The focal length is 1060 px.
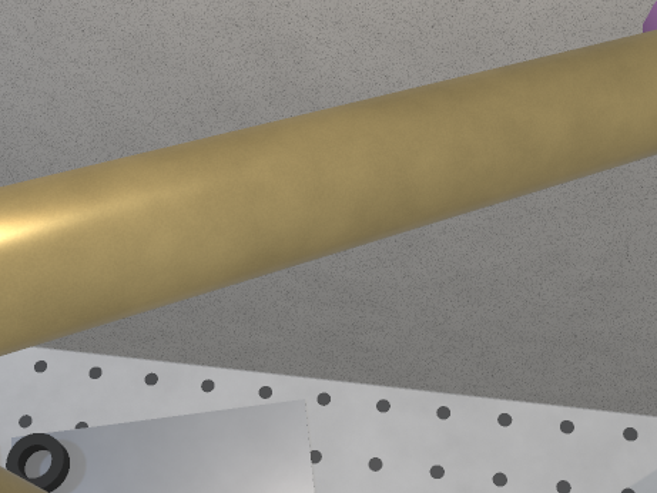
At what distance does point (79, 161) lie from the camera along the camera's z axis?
1068 mm

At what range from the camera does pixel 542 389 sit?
1.455m

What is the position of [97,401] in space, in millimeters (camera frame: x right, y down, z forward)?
(-224, 150, 1019)

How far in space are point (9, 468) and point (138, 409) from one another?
0.130 metres

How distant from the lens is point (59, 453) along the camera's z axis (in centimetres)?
97.6

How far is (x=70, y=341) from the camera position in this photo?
1567mm

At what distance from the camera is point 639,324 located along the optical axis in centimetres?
121.6

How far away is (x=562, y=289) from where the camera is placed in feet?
3.826

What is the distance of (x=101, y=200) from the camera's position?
1.160 ft

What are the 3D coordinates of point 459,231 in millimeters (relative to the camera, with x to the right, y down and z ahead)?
(134, -15, 1080)

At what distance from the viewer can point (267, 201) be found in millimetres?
375

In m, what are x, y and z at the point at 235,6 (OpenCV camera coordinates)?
(-0.071, -0.183, 0.812)

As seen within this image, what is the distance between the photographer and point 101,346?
156.9cm
